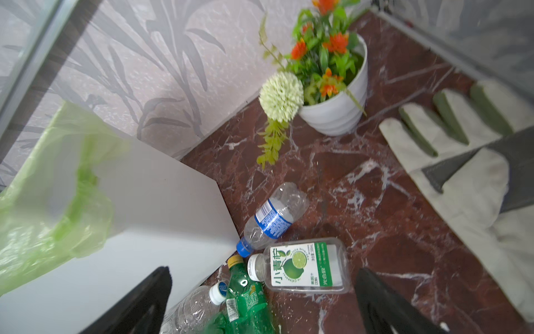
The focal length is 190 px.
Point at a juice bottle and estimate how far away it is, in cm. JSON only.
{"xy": [303, 266], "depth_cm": 27.3}
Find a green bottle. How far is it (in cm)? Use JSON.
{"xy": [249, 313], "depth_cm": 29.9}
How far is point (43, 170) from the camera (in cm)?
18.8
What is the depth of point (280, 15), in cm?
45.0
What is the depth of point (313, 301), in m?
0.28
